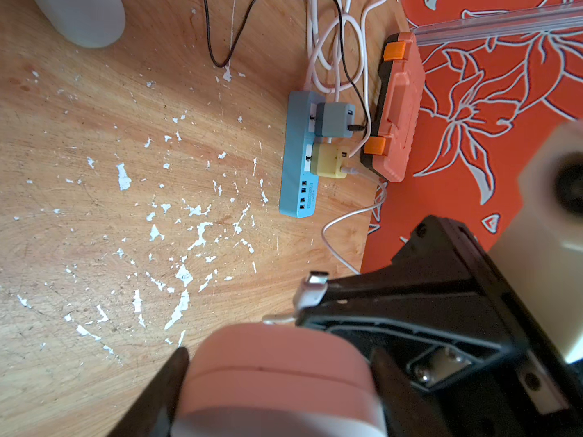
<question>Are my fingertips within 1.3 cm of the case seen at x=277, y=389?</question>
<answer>no</answer>
